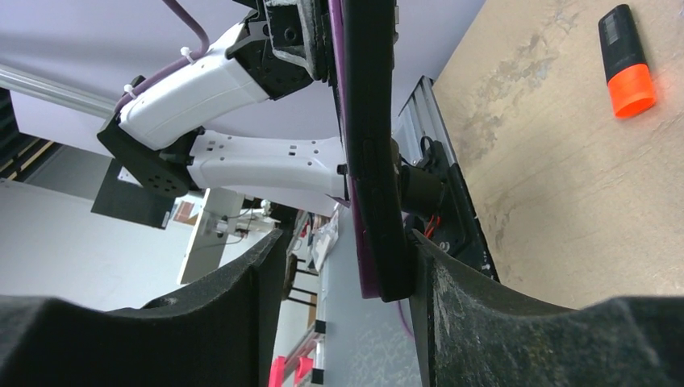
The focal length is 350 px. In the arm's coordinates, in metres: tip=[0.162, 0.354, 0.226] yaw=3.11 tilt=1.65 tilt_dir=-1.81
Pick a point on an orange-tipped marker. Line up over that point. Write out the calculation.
Orange-tipped marker: at (627, 74)
Going straight down, the gripper lands: right of the picture
Offset right in the picture ≈ 0.096 m (measured in the arm's xy plane; from this camera angle, the point appears left of the landing spot)
Offset up in the picture ≈ 0.155 m
Picture right, in the arm's axes = (cos(yaw), sin(yaw)) = (cos(3.11), sin(3.11)) = (-1.000, 0.032)
Picture up, in the arm's axes = (-sin(yaw), cos(yaw)) = (-0.032, -1.000)
Move = offset right * picture right + offset up * picture up = 0.096 * (-1.000, 0.032) + 0.155 * (-0.032, -1.000) = (-0.101, -0.152) m
Goal = tip + move = (0.162, 0.354) + (-0.101, -0.152) = (0.061, 0.202) m
Length of the move = sqrt((-0.101)^2 + (-0.152)^2) = 0.182 m
Lined up already (within 0.02 m)? 0.182 >= 0.02, so no
